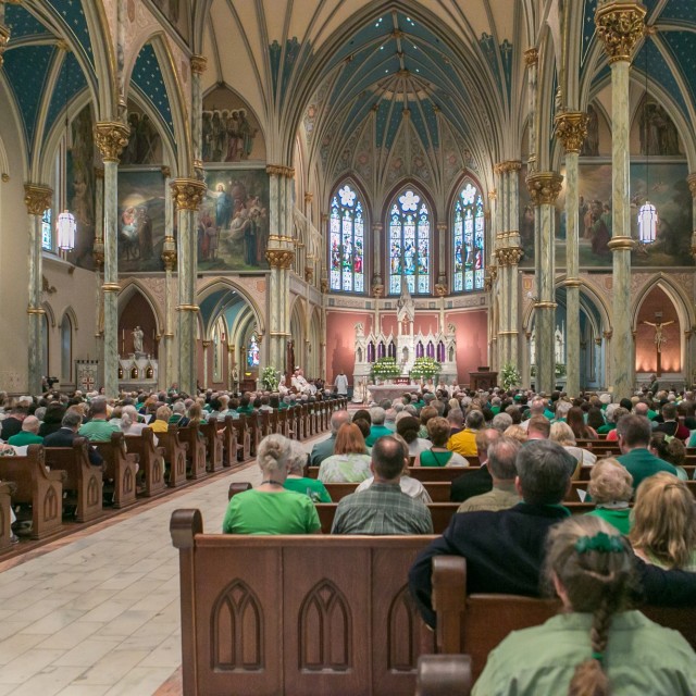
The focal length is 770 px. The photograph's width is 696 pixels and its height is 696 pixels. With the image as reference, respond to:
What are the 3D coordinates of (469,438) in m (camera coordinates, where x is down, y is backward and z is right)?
(0.99, -8.43, 1.32)

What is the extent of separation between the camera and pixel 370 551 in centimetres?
388

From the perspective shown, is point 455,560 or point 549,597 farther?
point 455,560

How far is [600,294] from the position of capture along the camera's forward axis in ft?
106

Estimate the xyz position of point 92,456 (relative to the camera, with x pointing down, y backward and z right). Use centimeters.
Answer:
(133, -948, -312)

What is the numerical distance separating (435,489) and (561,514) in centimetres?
341

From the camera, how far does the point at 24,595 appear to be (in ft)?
20.3

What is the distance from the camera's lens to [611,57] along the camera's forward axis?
13219 mm

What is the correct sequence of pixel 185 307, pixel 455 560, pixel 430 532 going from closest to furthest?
1. pixel 455 560
2. pixel 430 532
3. pixel 185 307

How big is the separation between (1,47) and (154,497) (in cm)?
703

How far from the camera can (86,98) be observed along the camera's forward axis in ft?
84.4

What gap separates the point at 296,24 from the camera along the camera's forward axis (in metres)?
31.5

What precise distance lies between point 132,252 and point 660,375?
74.1 ft

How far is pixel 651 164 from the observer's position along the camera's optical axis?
105ft

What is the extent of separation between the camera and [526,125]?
30.7 metres

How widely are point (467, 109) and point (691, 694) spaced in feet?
129

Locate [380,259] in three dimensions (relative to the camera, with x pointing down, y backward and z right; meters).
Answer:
(-5.71, -49.88, 2.07)

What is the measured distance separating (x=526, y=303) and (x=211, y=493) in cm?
2309

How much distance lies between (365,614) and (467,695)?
6.45 feet

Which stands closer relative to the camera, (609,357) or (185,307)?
(185,307)

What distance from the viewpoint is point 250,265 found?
33.2 m

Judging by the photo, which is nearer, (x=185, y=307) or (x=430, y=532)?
(x=430, y=532)

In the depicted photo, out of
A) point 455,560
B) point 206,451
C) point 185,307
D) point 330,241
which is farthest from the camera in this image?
point 330,241
